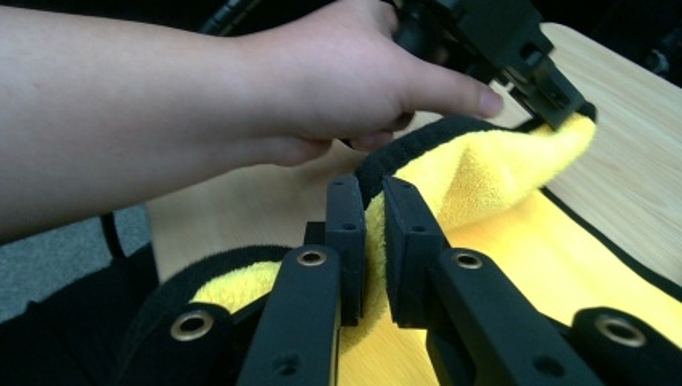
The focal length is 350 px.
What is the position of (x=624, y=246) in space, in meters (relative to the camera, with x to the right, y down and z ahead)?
(0.201, 0.038, 0.245)

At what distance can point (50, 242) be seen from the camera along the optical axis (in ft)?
2.844

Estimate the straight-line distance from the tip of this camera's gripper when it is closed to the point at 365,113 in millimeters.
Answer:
70

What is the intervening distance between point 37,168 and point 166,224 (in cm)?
8.3

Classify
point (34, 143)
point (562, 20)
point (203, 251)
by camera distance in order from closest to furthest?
1. point (34, 143)
2. point (203, 251)
3. point (562, 20)

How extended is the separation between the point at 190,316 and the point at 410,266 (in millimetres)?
47

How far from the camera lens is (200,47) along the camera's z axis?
0.150 m

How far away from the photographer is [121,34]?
0.143 metres

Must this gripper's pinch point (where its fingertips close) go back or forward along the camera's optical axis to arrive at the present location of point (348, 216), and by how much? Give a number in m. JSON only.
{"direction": "back", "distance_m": 0.025}

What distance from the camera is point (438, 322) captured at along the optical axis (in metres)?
0.076

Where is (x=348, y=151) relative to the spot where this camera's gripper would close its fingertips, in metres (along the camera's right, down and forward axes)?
(-0.003, -0.039, 0.164)

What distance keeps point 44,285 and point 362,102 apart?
97.6 centimetres

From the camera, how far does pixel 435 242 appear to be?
78mm

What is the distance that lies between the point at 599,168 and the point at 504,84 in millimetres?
160

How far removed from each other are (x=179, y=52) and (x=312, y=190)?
125 mm

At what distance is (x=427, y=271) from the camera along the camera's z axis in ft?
0.263

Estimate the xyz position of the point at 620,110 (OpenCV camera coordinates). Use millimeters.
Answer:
(301, -89, 373)

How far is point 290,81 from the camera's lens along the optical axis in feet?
0.507

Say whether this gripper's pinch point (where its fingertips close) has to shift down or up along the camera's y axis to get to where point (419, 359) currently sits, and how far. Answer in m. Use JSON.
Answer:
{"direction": "down", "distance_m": 0.079}

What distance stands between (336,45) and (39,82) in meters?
0.116

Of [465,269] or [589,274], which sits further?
[589,274]

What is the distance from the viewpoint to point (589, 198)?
0.274 meters

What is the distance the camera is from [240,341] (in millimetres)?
64

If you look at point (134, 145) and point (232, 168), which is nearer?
point (134, 145)

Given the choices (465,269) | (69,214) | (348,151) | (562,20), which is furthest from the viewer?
(562,20)

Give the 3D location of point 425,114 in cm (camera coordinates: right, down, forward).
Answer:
(7.6, -7.0, 31.4)

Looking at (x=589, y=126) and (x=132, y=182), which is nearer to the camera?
(x=132, y=182)
